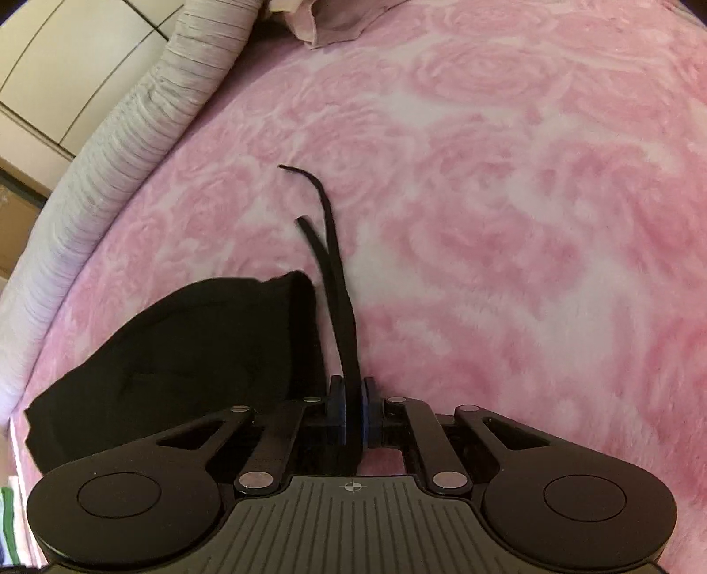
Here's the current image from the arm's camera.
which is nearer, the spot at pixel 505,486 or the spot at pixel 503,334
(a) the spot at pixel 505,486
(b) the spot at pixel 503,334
(a)
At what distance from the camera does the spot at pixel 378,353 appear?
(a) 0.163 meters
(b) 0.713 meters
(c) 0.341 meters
(a)
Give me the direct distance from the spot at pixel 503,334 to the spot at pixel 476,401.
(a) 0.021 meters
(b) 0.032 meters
(b)
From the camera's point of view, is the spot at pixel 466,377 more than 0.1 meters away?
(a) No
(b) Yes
(b)
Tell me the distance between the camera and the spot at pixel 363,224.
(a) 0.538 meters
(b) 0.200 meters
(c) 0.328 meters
(b)
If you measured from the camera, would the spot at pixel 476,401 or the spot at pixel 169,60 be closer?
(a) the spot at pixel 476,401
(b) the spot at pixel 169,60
(a)
